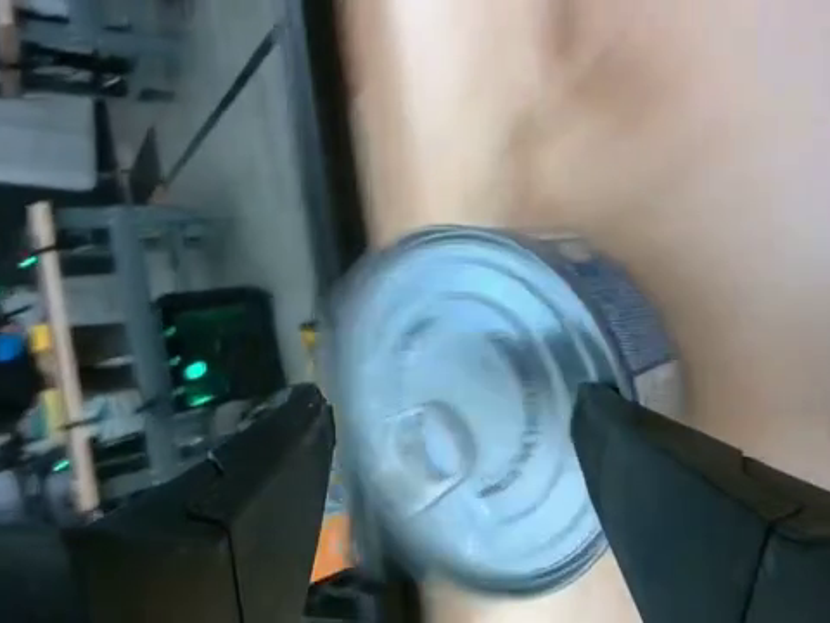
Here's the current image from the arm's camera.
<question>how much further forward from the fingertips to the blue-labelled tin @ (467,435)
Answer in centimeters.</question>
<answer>1.4</answer>
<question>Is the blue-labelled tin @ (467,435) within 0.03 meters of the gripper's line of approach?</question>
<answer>Yes</answer>
